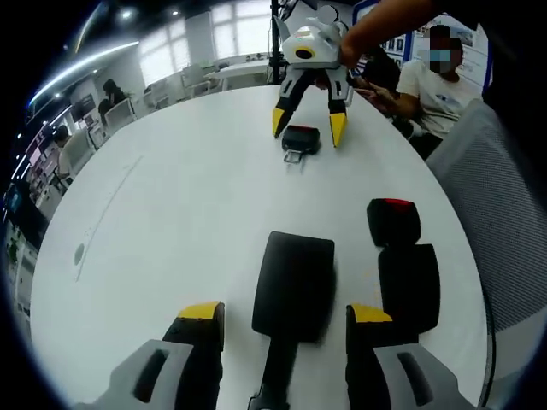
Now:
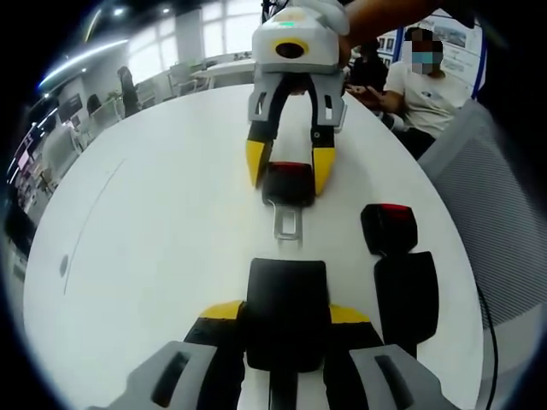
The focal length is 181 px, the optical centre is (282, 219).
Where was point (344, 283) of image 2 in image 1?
[350, 271]
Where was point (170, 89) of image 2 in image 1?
[183, 90]
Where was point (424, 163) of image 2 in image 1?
[431, 162]
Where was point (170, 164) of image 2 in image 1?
[188, 160]
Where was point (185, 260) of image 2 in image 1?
[202, 247]
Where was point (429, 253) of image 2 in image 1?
[431, 245]
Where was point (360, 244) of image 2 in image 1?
[366, 236]
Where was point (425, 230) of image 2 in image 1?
[427, 225]
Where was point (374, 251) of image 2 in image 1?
[379, 243]
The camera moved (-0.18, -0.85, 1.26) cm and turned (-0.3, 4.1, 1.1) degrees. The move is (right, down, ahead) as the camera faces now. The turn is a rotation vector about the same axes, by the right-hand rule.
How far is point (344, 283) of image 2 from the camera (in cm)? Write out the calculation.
Match in image 1: (350, 271)
Lens distortion: too large to triangulate
Depth ≈ 13.2 cm
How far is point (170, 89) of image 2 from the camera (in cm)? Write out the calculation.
Match in image 1: (183, 90)
Lens distortion: too large to triangulate
Depth ≈ 253.7 cm
